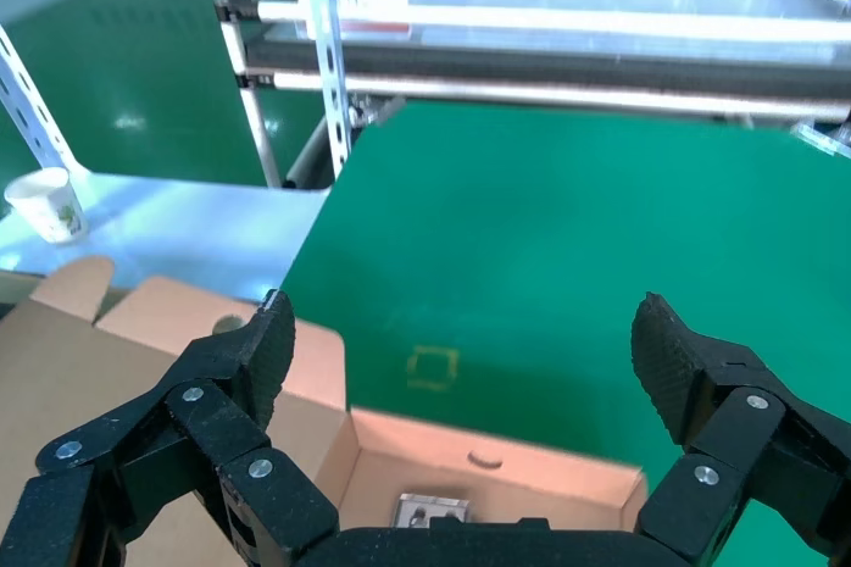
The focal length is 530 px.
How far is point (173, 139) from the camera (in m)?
2.08
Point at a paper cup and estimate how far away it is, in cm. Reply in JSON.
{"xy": [39, 194], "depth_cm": 62.5}
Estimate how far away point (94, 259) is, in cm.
35.5
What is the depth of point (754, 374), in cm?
11.7
